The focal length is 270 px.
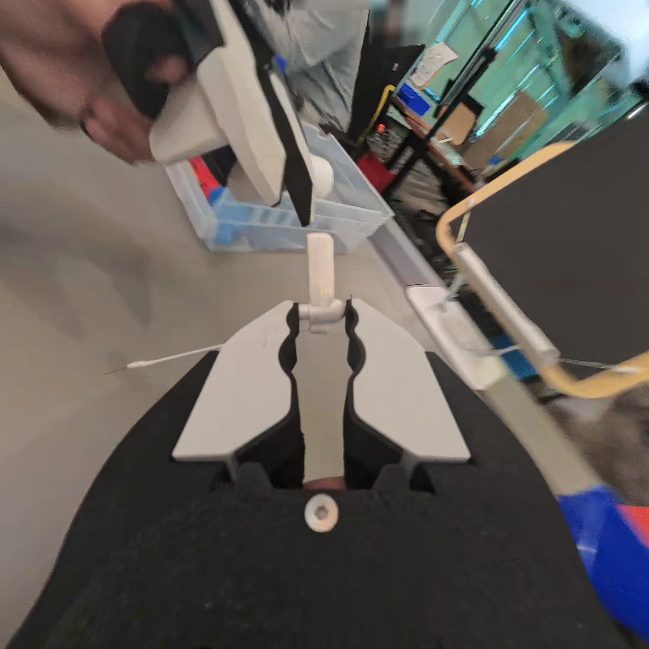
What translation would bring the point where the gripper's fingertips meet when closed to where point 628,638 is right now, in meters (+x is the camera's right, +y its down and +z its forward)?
(0.312, 0.331, 0.135)

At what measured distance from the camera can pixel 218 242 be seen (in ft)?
1.072

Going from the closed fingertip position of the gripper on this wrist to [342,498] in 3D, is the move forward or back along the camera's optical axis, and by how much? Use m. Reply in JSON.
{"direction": "back", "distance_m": 0.092}

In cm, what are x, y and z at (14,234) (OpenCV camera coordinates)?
(-25.9, -7.5, 22.8)

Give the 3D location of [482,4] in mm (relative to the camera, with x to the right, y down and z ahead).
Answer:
(2752, -5565, 4731)

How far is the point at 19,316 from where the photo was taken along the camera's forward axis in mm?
200

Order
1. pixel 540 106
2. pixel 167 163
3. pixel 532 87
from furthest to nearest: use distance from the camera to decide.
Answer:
pixel 532 87 > pixel 540 106 > pixel 167 163

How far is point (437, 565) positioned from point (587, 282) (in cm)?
47.3

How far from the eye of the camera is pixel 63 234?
0.817 feet

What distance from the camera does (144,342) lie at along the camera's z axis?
23.5 centimetres

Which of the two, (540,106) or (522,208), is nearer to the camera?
(522,208)

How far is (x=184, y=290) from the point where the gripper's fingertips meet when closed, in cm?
20.4

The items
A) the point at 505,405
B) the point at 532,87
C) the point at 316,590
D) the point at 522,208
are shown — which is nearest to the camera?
the point at 316,590

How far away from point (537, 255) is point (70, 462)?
0.548 meters

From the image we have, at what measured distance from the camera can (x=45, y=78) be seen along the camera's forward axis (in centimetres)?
14.0

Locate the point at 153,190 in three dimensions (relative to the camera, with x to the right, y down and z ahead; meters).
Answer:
(-0.211, -0.165, 0.336)

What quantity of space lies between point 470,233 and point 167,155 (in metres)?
0.433

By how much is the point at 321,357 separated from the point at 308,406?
6.6 centimetres

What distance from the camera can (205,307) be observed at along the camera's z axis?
28.6 cm

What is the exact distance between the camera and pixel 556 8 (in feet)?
14.076

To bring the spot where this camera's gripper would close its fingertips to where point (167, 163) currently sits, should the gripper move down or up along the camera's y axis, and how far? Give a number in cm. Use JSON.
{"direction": "up", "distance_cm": 6.7}

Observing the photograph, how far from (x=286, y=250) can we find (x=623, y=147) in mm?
506

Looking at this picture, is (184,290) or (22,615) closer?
(22,615)

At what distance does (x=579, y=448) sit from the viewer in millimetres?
1993

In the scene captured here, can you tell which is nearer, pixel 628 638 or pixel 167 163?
pixel 167 163

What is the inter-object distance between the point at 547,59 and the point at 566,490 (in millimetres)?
7504

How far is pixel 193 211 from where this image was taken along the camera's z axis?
0.297 meters
